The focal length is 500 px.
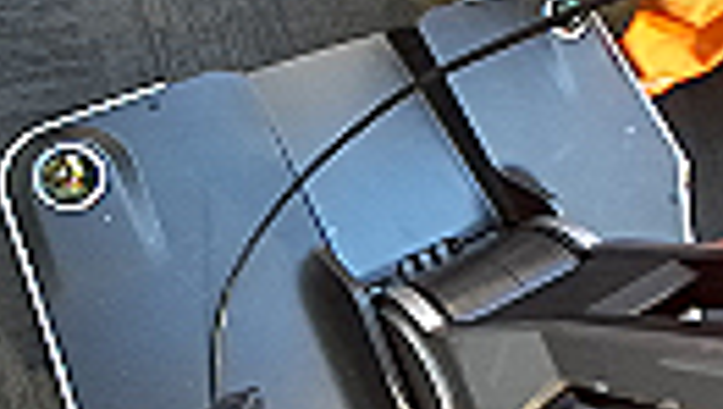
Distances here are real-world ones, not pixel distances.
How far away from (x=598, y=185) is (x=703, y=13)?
0.516 m

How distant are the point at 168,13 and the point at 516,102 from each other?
0.509 meters

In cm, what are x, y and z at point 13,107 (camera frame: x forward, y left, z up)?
(61.1, 45.6, 12.7)

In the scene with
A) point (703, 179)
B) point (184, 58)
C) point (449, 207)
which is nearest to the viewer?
point (449, 207)

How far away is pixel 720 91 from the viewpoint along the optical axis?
3.773 feet

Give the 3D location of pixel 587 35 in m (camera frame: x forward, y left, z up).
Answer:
(0.588, -0.257, 0.192)

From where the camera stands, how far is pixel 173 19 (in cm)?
71.0

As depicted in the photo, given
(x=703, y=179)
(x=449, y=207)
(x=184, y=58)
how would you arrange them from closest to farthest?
(x=449, y=207) < (x=184, y=58) < (x=703, y=179)

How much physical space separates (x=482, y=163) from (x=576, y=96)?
0.146 meters

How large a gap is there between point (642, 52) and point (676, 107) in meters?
0.252

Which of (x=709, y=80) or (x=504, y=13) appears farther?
(x=709, y=80)

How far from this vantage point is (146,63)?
0.685 m

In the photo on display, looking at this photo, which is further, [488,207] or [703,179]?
[703,179]

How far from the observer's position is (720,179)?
3.615ft

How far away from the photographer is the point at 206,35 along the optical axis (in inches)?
28.51

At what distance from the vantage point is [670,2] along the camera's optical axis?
819 mm

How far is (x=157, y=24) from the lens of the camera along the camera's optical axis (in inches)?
27.55

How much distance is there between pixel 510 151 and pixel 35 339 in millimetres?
595

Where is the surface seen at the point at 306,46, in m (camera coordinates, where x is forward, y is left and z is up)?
(0.781, 0.088, 0.250)

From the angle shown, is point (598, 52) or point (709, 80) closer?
point (598, 52)

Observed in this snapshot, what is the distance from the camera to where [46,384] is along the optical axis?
0.571 meters

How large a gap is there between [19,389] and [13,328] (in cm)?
7.3

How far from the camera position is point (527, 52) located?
55.8 cm
